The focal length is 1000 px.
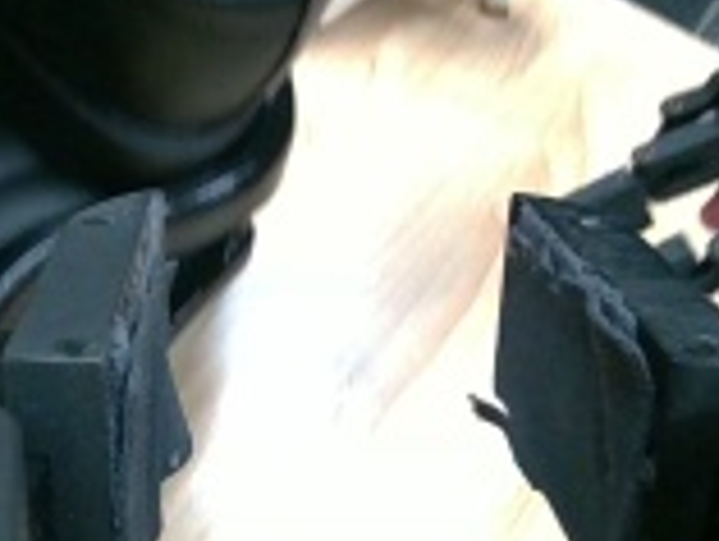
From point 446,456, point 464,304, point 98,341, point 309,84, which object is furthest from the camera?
point 309,84

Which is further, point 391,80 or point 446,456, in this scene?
point 391,80

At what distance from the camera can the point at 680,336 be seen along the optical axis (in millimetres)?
82

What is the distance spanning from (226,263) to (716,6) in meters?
1.336

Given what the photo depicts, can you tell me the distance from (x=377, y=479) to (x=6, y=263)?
0.174 meters

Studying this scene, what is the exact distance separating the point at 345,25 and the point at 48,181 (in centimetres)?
27.7

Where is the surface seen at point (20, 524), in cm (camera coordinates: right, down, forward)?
(-2.2, 1.7, 6.3)

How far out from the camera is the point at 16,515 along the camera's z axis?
0.063 m

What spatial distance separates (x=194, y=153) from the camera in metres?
0.296

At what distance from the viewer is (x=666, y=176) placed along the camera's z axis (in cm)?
33.7

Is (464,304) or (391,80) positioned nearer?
(464,304)

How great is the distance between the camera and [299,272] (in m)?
0.432

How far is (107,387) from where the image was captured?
0.075m

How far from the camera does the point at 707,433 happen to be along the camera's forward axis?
3.15 inches

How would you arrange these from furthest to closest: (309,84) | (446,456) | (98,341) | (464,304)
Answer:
(309,84) → (464,304) → (446,456) → (98,341)

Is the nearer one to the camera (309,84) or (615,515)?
(615,515)

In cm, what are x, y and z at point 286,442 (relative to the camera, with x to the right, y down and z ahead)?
(-2.9, 6.6, 38.3)

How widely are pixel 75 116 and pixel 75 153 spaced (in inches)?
0.61

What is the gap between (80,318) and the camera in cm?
8.0

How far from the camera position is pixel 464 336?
43.2 centimetres

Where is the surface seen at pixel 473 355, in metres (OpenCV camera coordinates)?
(0.046, 0.036, 0.428)

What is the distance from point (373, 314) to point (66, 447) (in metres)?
0.354

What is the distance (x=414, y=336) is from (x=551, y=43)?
0.222 m
